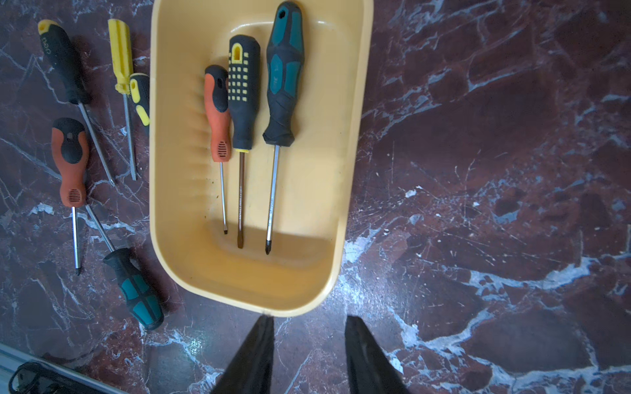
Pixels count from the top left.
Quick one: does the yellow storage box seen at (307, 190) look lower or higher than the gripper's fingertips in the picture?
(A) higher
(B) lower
A

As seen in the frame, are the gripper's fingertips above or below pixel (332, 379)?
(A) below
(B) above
B

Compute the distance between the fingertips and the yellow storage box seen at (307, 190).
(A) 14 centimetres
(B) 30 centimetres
A

